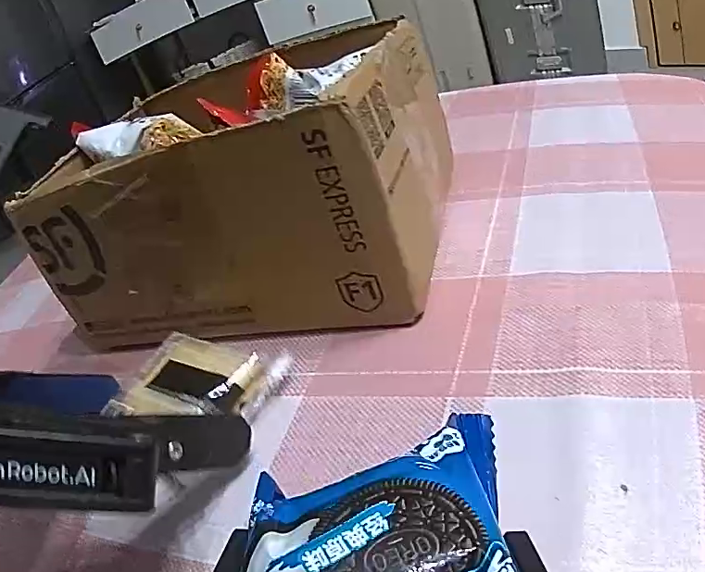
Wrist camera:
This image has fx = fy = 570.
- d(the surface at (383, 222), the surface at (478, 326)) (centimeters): 5.7
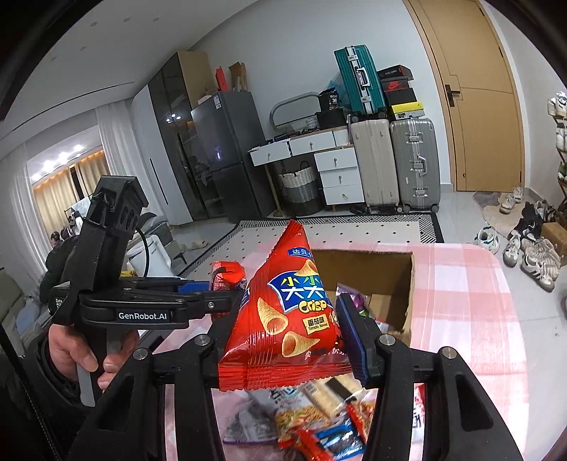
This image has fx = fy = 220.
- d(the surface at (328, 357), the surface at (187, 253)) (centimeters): 228.4
